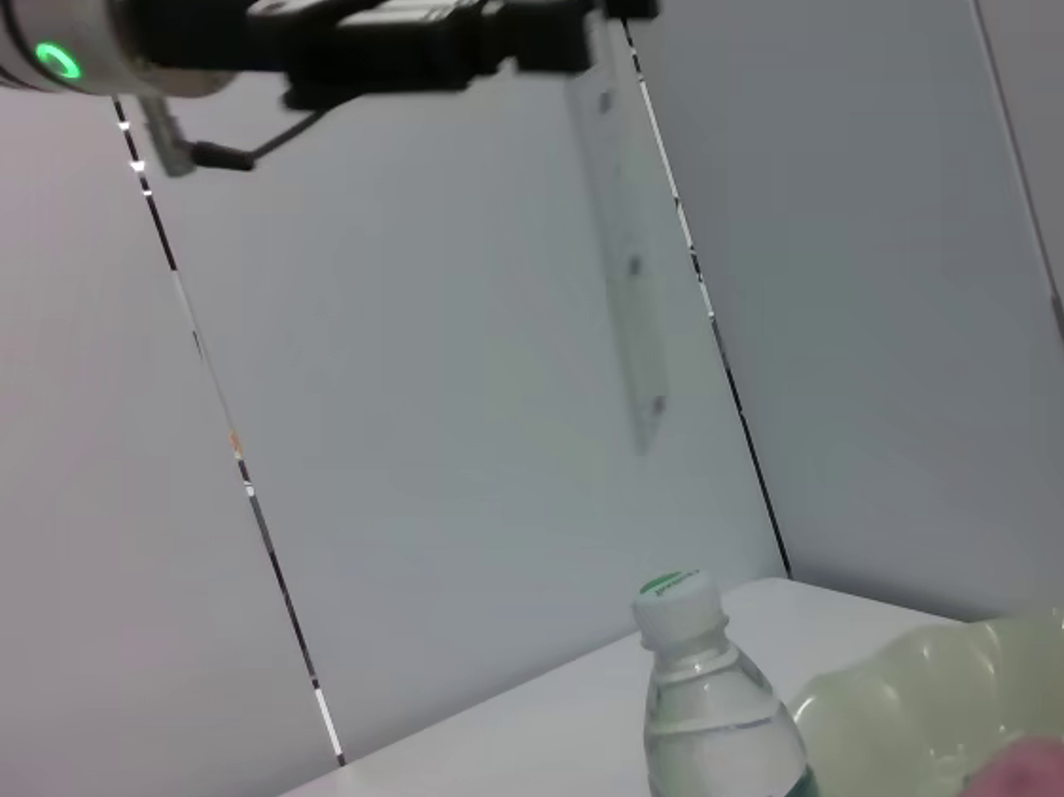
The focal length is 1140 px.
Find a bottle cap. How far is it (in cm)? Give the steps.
Pixel: (674, 606)
Opposite edges: (636, 621), (719, 594)
Apparent size = √((719 - 636)² + (621 - 594)²) = 87 px
True size ≈ 3.1 cm
Distance from the camera = focal length × true size / apparent size = 1140 × 3.1 / 87 = 40.6 cm
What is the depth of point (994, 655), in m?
0.608
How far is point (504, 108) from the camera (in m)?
0.935
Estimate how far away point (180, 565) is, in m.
0.843
